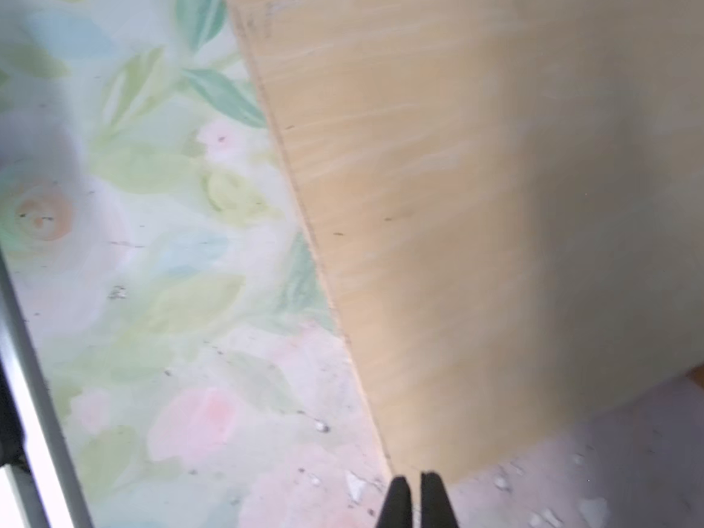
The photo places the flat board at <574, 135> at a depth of 21.4cm.
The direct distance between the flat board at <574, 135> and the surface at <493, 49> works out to 6.3cm.
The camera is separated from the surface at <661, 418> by 22.7cm.
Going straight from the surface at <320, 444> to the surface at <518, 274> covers 13.6cm.
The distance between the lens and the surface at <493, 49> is 21.4cm.
